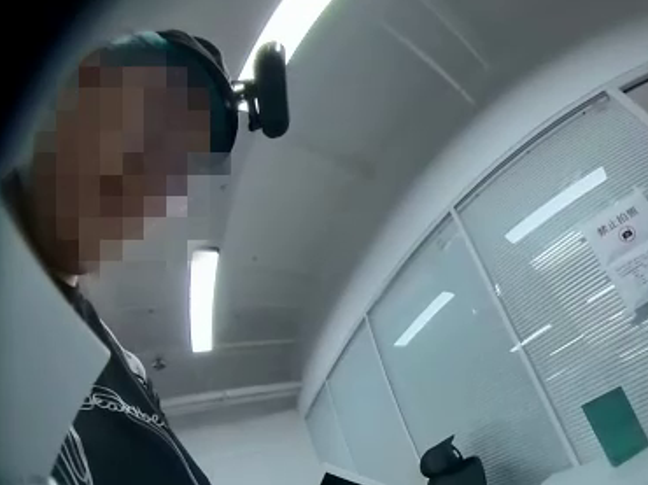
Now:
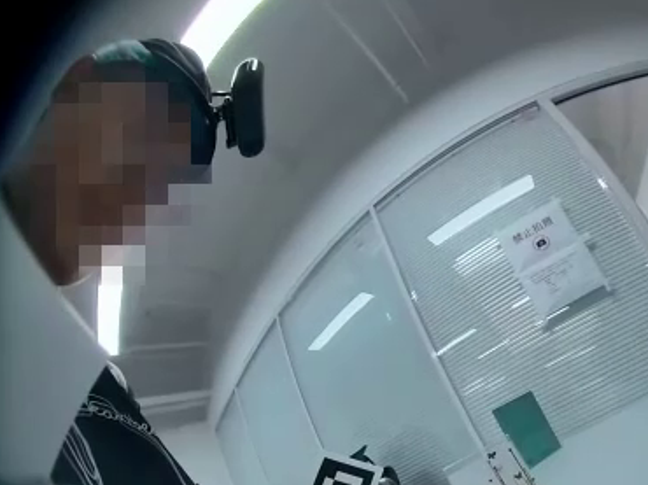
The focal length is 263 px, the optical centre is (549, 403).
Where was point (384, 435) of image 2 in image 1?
[471, 425]
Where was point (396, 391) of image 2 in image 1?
[483, 384]
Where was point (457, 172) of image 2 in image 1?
[534, 168]
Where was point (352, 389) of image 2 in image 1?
[440, 382]
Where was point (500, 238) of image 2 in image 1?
[583, 232]
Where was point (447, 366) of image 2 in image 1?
[534, 360]
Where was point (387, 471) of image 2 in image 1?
[473, 461]
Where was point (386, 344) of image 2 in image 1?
[472, 339]
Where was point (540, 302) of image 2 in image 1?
[628, 295]
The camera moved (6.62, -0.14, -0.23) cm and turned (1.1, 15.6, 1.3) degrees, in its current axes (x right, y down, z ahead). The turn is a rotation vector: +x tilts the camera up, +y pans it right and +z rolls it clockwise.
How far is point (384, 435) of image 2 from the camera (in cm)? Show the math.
Match in image 1: (471, 425)
Lens distortion: too large to triangulate
Estimated depth ≈ 133.9 cm
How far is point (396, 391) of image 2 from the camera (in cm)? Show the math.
Match in image 1: (483, 384)
Lens distortion: too large to triangulate
Estimated depth ≈ 128.7 cm
